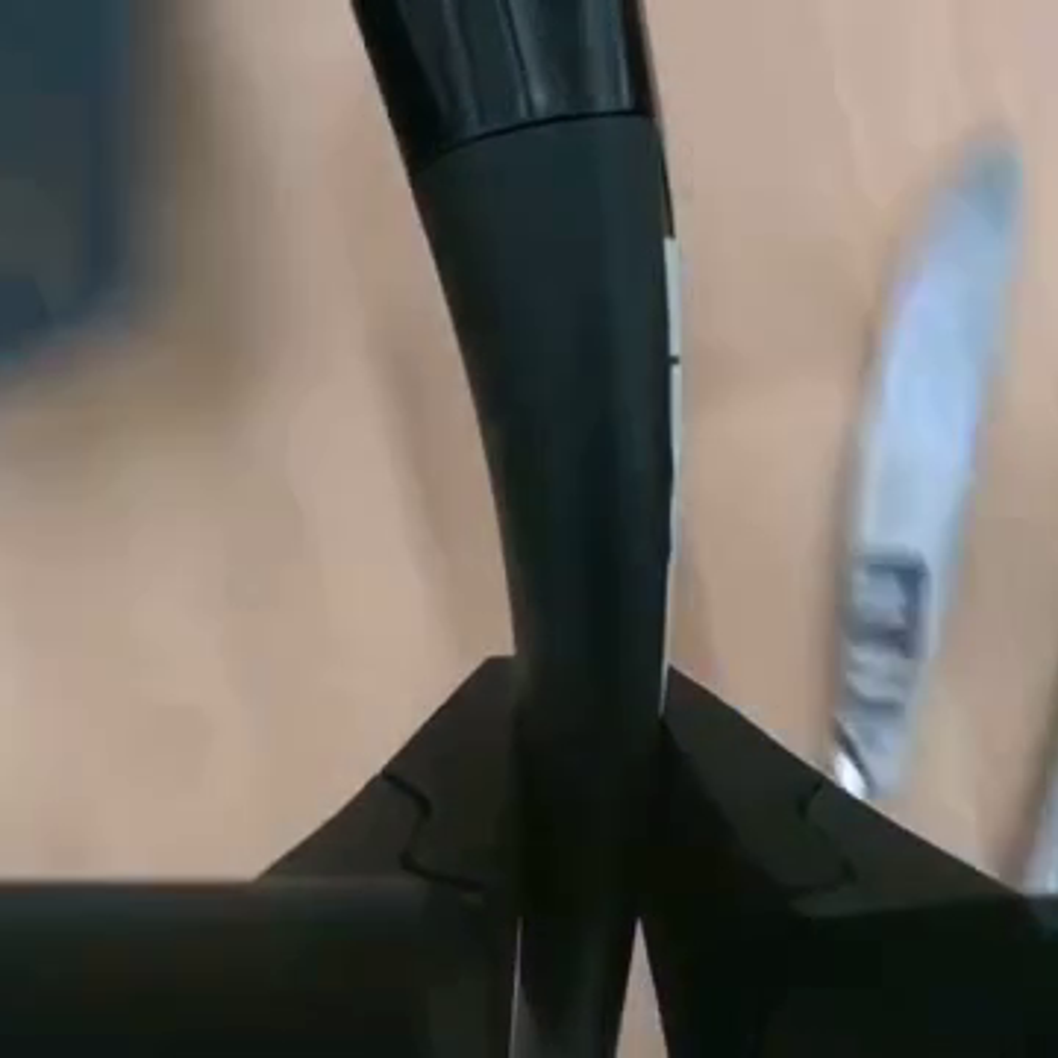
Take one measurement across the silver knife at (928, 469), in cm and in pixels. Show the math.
True size ≈ 2.1 cm
Endpoints: (859, 456), (971, 478)
Size in the image = sqrt((971 - 859)^2 + (478 - 456)^2) = 114 px
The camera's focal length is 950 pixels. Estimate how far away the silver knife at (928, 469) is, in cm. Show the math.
Depth = focal length * true size / size in the image = 950 * 2.1 / 114 = 17.5 cm
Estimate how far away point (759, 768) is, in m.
0.08
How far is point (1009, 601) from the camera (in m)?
0.18
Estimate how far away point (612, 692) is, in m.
0.08
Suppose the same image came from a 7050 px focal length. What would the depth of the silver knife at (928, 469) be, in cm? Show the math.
Depth = focal length * true size / size in the image = 7050 * 2.1 / 114 = 129.9 cm
